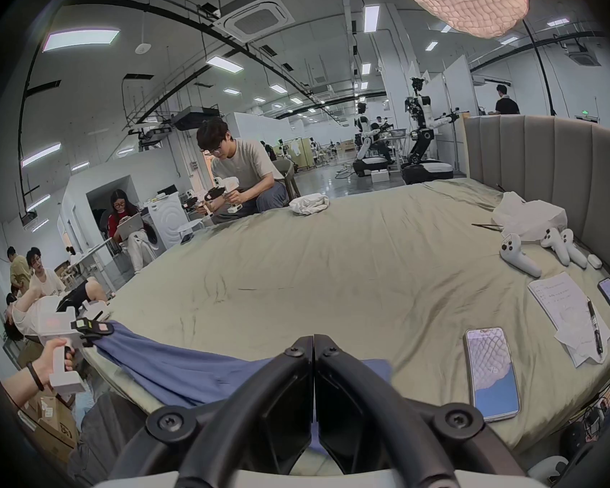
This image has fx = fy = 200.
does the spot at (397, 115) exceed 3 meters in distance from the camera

yep

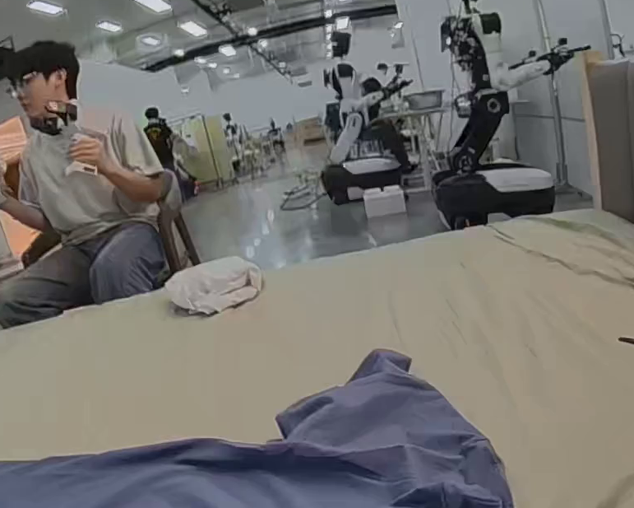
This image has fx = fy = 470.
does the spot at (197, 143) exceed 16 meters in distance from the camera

nope

